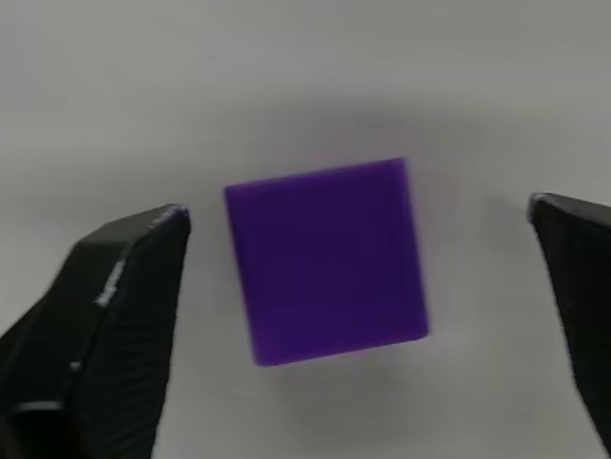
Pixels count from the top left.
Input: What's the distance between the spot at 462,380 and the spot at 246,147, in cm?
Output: 5.6 cm
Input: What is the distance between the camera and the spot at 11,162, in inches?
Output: 4.5 in
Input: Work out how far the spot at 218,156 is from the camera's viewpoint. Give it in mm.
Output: 114 mm
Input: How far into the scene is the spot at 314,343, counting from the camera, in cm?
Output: 9.7 cm
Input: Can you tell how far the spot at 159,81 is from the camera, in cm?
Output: 11.4 cm
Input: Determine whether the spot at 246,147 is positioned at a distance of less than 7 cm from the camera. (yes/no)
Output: no
